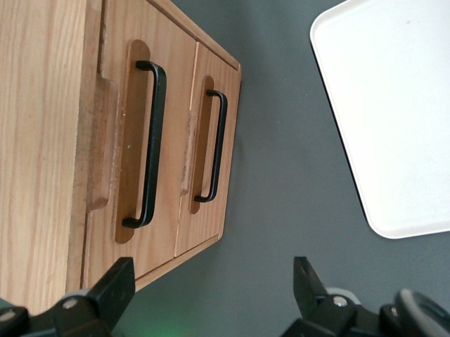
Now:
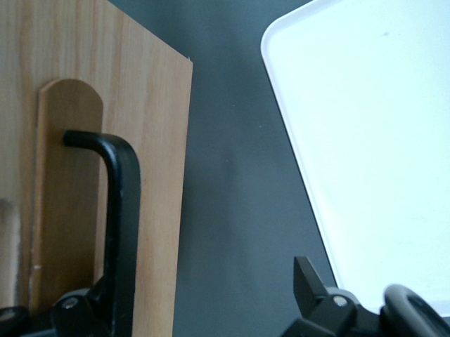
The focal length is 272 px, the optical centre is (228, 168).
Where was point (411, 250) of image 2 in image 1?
[423, 185]
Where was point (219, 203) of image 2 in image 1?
[271, 155]
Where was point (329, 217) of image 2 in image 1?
[360, 162]
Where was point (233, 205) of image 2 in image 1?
[283, 156]
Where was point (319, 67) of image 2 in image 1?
[355, 49]
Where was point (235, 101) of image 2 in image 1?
[287, 76]
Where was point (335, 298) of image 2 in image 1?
on the gripper
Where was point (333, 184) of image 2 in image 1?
[364, 137]
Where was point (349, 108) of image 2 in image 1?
[377, 79]
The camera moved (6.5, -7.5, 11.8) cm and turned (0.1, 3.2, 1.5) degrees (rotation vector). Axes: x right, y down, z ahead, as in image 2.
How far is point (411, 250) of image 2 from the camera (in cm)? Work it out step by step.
In image 1: (423, 185)
Lens distortion: small
With the camera's turn undone = (423, 185) rotated by (-0.1, -3.2, -1.5) degrees = (401, 180)
Shift in y = 180 - 250 = -70 px
Pixels from centre = 180 - 168 = 12 px
Depth = (focal length × move down - pixels from centre × move ahead) / shift = (272 × (-7.5) - 12 × 11.8) / (-70) = (-2040 - 141.6) / (-70) = -2181.6 / (-70) = 31.2 cm
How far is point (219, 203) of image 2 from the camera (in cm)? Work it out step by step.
In image 1: (271, 155)
Lens distortion: small
With the camera's turn undone = (271, 155) rotated by (-0.1, -3.2, -1.5) degrees = (255, 155)
Shift in y = 155 - 203 = -48 px
Pixels from centre = 155 - 168 = -13 px
Depth = (focal length × move down - pixels from centre × move ahead) / shift = (272 × (-7.5) - (-13) × 11.8) / (-48) = (-2040 - (-153.4)) / (-48) = -1886.6 / (-48) = 39.3 cm
